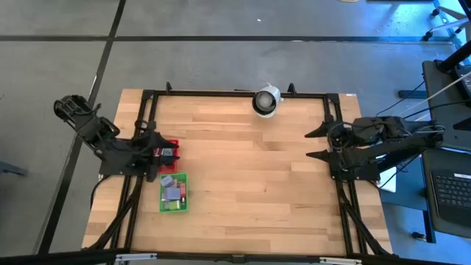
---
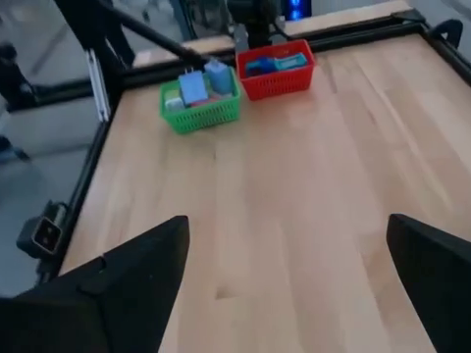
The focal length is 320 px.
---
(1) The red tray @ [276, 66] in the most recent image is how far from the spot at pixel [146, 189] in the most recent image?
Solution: That's roughly 34.6 centimetres.
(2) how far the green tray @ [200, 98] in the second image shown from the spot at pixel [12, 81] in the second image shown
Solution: About 50.0 centimetres apart.
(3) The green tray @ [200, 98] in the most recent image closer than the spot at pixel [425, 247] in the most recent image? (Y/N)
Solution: N
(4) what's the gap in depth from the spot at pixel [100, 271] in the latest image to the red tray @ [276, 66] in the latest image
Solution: 56.7 centimetres behind.
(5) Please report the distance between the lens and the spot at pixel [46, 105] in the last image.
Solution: Its depth is about 82.9 centimetres.
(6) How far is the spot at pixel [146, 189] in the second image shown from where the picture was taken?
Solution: I'd say 55.5 centimetres.
